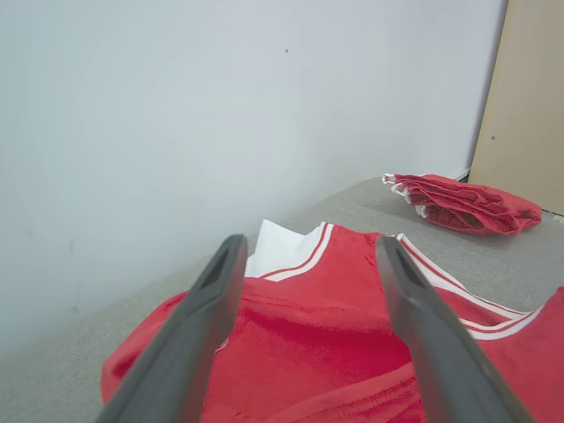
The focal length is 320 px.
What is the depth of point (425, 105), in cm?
88.2
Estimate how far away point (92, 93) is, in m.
0.369
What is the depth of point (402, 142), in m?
0.866
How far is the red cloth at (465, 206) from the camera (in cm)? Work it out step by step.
Real span ≈ 18.1 cm
Edge pixels: (394, 191), (538, 223)
Apparent span = sqrt((538 - 394)^2 + (223 - 191)^2) = 148 px
Distance = focal length * real span / apparent span = 320 * 18.1 / 148 = 39.1 cm
